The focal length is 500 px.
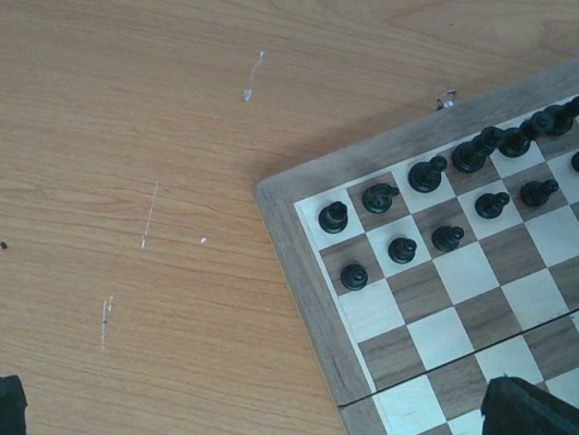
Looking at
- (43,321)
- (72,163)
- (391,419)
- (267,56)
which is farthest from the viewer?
(267,56)

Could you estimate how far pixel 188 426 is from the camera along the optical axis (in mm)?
301

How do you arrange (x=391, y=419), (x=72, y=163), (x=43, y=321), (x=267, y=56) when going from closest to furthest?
1. (x=391, y=419)
2. (x=43, y=321)
3. (x=72, y=163)
4. (x=267, y=56)

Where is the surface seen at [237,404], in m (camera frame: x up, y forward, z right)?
(-0.117, 0.305, -0.033)

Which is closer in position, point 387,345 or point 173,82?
point 387,345

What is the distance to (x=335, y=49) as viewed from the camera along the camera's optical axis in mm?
359

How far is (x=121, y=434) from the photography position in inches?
11.74

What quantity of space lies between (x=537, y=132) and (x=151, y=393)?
0.279 metres

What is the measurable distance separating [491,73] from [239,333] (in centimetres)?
25.0

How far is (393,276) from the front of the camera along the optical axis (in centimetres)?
30.1

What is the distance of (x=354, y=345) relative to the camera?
0.291m

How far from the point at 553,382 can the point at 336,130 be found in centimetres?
20.2

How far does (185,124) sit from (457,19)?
209 millimetres

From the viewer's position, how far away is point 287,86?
13.86 inches

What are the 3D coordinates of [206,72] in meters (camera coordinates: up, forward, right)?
(0.103, 0.352, -0.060)

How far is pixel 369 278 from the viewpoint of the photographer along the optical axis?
30.0cm

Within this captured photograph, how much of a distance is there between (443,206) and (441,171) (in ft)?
0.105

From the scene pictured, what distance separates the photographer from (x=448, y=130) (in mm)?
322

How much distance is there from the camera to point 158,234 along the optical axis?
0.326 meters

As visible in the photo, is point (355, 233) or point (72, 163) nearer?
point (355, 233)

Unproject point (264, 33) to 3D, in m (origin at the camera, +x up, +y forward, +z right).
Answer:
(0.133, 0.360, -0.018)
